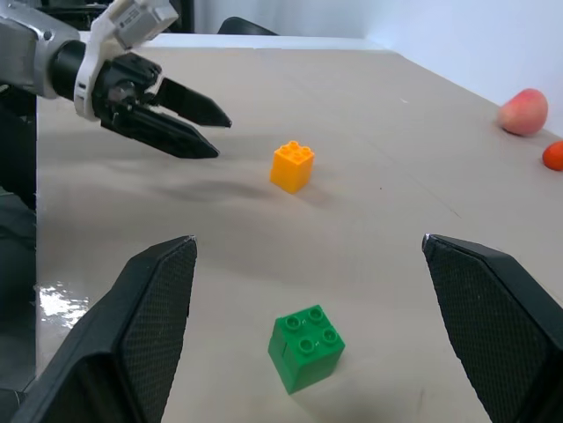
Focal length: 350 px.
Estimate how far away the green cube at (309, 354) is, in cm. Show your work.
True span ≈ 4.2 cm
Edge pixels: (290, 314), (321, 379)
Span in pixels = √((321 − 290)² + (379 − 314)²) = 72 px
Distance from the camera = focal length × true span ÷ span in pixels = 350 × 4.2 ÷ 72 = 20.4 cm
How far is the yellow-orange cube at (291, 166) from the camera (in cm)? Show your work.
True span ≈ 5.1 cm
Edge pixels: (287, 191), (296, 141)
Span in pixels = √((296 − 287)² + (191 − 141)²) = 51 px
Distance from the camera = focal length × true span ÷ span in pixels = 350 × 5.1 ÷ 51 = 35.0 cm
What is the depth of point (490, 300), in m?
0.071
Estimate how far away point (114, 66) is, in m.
0.266
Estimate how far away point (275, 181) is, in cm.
35.6
